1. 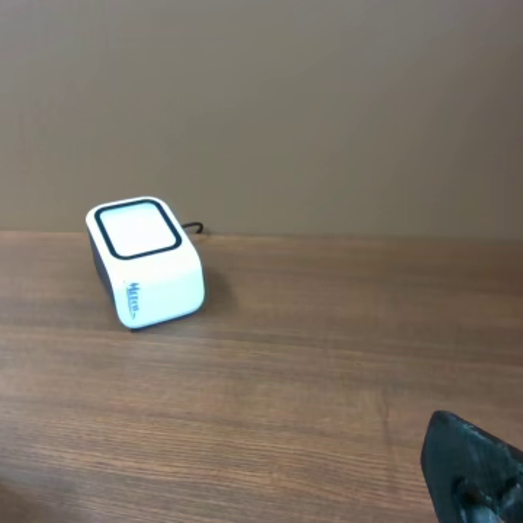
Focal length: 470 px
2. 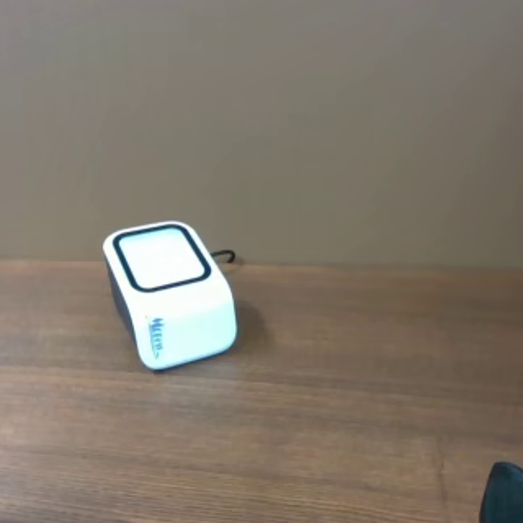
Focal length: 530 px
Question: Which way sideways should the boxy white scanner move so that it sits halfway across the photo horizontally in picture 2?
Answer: right

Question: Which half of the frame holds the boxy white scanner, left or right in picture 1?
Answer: left

